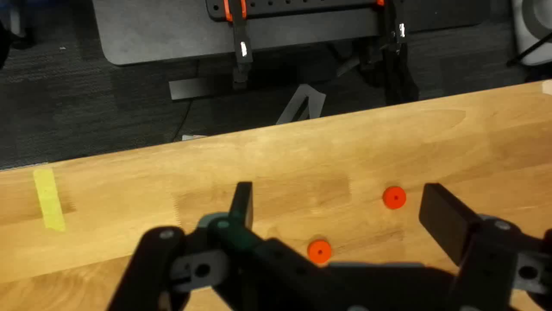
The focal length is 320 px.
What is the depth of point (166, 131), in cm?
123.1
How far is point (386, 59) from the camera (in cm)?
126.0
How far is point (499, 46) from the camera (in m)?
1.445
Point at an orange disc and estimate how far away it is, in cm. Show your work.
Location: (393, 193)
Endpoints: (382, 198), (406, 198)
Apparent size = 406 - 382 = 24 px
Real size ~ 3.8 cm
Depth = focal length * real size / apparent size = 320 * 3.8 / 24 = 50.7 cm
